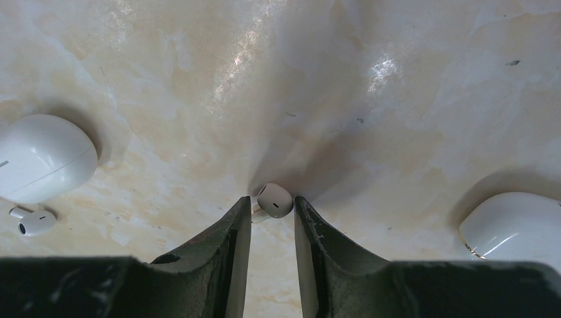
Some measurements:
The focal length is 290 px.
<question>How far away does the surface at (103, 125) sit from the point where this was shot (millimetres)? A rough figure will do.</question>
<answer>Roughly 141 mm.</answer>
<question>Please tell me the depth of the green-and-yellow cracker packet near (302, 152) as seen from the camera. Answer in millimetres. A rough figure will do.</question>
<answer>I don't see a green-and-yellow cracker packet.</answer>
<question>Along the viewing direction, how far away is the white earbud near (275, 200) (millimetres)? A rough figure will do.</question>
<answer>About 143 mm from the camera.</answer>
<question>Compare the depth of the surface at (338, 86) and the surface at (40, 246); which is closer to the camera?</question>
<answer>the surface at (338, 86)</answer>
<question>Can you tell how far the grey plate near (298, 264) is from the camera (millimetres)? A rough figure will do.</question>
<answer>I don't see any grey plate in this image.</answer>
